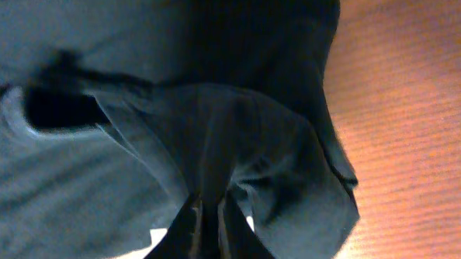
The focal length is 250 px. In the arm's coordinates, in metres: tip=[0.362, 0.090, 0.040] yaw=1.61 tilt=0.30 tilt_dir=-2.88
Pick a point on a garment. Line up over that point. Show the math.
Garment: pixel (68, 200)
Where the gripper would land: (216, 169)
Offset right in the picture ≈ -0.087 m
Offset up in the picture ≈ -0.022 m
Picture right, in the arm's axes = (cos(yaw), sin(yaw)) = (cos(1.61), sin(1.61)) = (-0.039, 0.999)
Picture up, in the arm's axes = (-sin(yaw), cos(yaw)) = (-0.999, -0.039)
Move = offset right * picture right + offset up * picture up = -0.087 * (-0.039, 0.999) + (-0.022) * (-0.999, -0.039) = (0.025, -0.086) m
Goal = tip + move = (0.362, 0.090) + (0.025, -0.086) = (0.387, 0.004) m
Length of the move = sqrt(0.025^2 + (-0.086)^2) = 0.090 m
Already lined up (within 0.02 m)? 0.090 >= 0.02, so no
